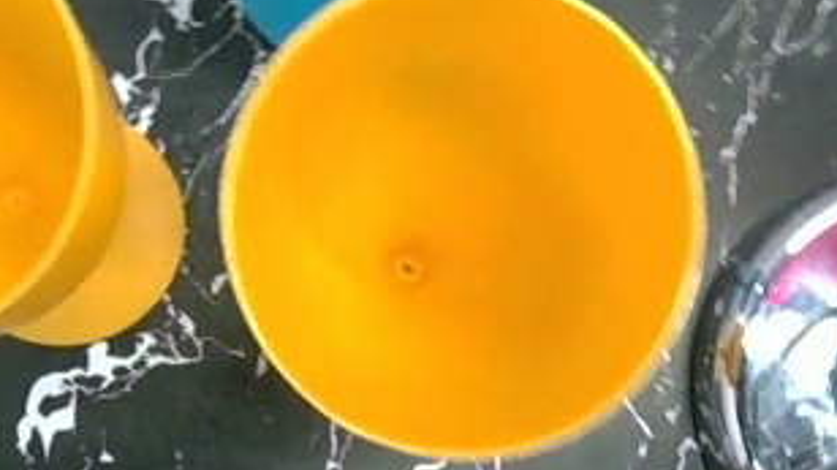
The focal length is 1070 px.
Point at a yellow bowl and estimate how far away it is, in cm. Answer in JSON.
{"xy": [466, 191], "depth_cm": 25.6}
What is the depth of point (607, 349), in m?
0.200
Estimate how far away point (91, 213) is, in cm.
18.3
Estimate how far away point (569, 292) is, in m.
0.229
